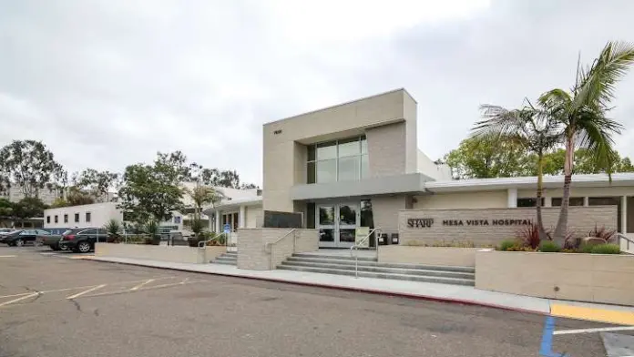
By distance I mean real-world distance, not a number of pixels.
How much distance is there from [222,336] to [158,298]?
4305 mm

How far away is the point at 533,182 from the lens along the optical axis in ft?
51.9

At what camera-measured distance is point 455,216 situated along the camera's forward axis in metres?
13.7

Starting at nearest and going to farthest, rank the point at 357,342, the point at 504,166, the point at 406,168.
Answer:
the point at 357,342 → the point at 406,168 → the point at 504,166

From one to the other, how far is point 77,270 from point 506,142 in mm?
16661

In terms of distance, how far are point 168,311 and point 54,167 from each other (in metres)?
80.0

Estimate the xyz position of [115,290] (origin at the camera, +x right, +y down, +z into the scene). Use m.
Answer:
(-5.44, 3.03, 11.05)

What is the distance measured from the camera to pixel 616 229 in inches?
449

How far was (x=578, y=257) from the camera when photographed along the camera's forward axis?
9.68 m

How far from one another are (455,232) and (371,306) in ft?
19.5

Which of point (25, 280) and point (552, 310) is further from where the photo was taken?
point (25, 280)

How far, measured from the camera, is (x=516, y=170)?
34.7 meters

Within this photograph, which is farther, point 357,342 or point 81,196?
point 81,196

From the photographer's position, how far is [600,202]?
52.4 ft

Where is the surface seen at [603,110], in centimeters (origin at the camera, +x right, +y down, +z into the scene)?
(732, -173, 1047)

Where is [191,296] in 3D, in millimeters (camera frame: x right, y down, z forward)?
(-3096, 2916, 10133)

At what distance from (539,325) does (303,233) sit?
10796mm

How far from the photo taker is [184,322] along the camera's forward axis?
7.18m

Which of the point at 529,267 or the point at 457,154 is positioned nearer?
the point at 529,267

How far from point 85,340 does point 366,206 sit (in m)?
14.5

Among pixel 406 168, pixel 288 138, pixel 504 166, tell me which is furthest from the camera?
pixel 504 166

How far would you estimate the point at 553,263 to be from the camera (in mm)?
9977

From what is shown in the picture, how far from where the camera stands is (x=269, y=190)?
868 inches
